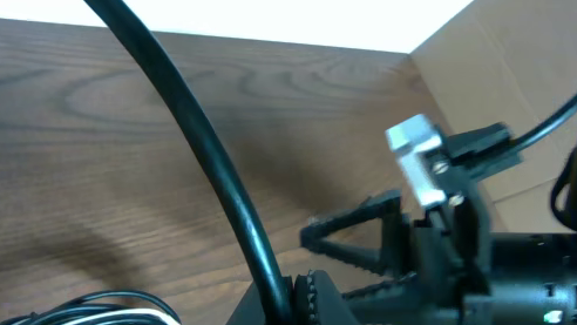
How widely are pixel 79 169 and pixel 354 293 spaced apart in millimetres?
306

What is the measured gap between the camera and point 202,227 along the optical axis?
42.2 cm

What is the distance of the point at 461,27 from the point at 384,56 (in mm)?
183

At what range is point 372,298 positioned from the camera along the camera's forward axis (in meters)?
0.18

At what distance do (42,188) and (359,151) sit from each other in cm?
46.2

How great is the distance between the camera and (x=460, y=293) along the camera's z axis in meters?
0.18

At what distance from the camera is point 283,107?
1.935 ft

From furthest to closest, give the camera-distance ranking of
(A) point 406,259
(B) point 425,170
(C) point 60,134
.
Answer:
1. (C) point 60,134
2. (A) point 406,259
3. (B) point 425,170

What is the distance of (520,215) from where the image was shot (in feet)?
2.70

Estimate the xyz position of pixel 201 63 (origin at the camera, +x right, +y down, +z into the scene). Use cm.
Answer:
(-12.1, -13.7, 52.9)

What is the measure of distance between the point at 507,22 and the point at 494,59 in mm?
75

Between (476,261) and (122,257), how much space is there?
30.7cm

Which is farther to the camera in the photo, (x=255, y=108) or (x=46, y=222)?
(x=255, y=108)

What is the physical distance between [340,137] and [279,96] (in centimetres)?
12.6

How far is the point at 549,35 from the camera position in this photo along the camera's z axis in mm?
727

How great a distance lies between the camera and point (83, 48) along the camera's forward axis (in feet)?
1.43

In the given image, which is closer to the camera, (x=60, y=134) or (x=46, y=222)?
(x=46, y=222)

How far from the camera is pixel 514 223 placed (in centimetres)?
83.4

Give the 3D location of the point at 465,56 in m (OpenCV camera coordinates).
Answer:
(0.400, -0.240, 0.853)

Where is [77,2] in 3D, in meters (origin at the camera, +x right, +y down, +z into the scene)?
(-0.233, -0.177, 0.419)

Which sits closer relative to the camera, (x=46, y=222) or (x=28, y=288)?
(x=28, y=288)

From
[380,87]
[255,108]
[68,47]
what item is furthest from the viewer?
[380,87]

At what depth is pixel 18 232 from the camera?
0.32 meters
